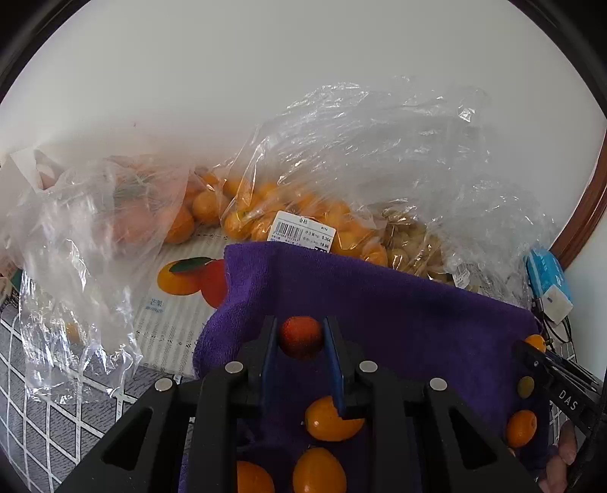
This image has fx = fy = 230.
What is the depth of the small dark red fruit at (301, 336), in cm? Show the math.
Physical span ≈ 2.1 cm
Edge pixels: (301, 316), (301, 358)
Span in the image = 358 - 316 = 42 px
Distance from the camera = focal length × physical span / span in the image = 230 × 2.1 / 42 = 11.5 cm
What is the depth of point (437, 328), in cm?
18.5
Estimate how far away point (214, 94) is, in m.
0.200
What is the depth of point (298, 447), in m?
0.114
